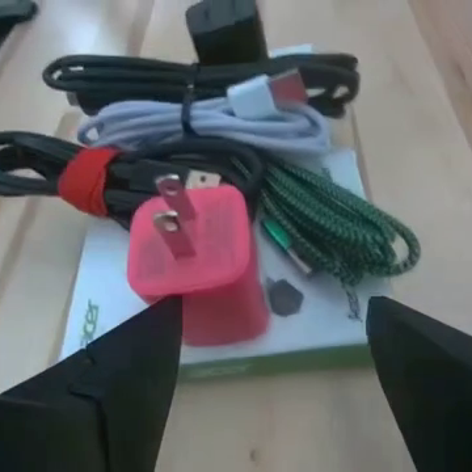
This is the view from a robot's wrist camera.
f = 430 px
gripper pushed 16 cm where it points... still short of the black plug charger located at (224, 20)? No
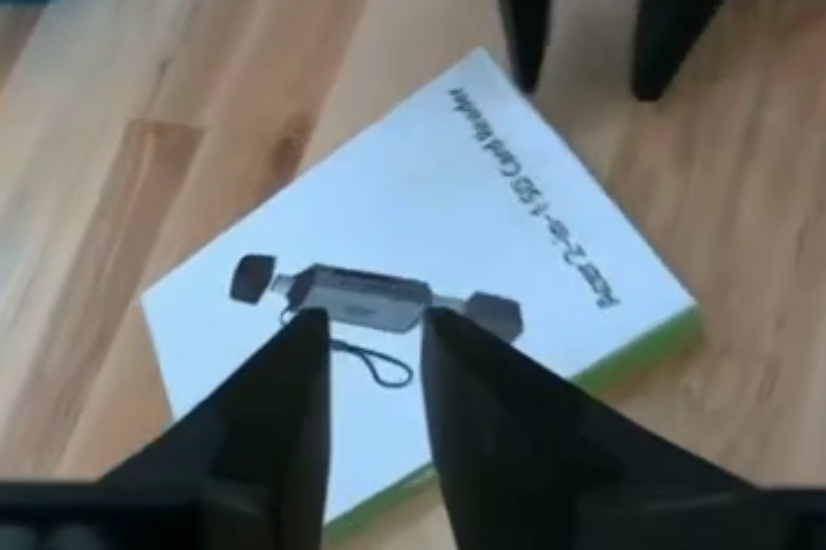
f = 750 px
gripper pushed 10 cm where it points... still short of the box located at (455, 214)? No
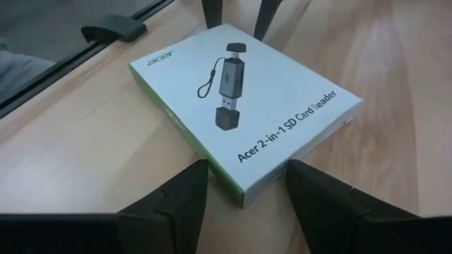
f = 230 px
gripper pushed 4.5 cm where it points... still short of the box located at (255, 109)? No
